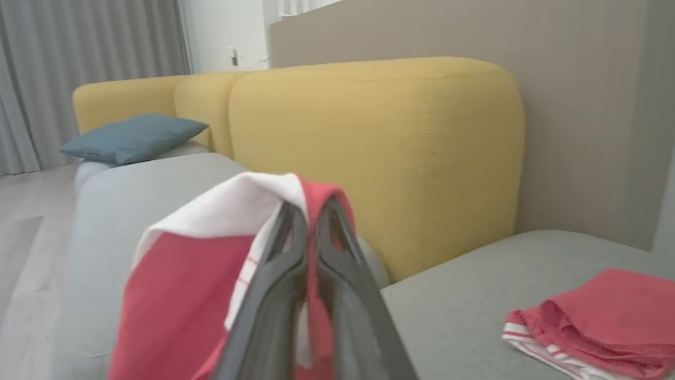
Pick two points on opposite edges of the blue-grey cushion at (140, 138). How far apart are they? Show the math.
Real size ≈ 53.6 cm
Endpoints: (76, 157), (198, 122)
Apparent size = sqrt((198 - 76)^2 + (157 - 122)^2) = 127 px
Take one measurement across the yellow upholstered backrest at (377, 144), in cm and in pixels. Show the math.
Real size ≈ 43.6 cm
Endpoints: (372, 62), (385, 264)
Apparent size = sqrt((385 - 372)^2 + (264 - 62)^2) = 202 px
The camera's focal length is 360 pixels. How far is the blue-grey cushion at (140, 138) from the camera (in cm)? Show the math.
Depth = focal length * real size / apparent size = 360 * 53.6 / 127 = 151.9 cm
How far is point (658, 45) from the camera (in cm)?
59.5
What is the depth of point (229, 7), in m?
2.189
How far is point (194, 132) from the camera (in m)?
1.703
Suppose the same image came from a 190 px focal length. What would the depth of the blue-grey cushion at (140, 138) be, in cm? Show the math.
Depth = focal length * real size / apparent size = 190 * 53.6 / 127 = 80.2 cm
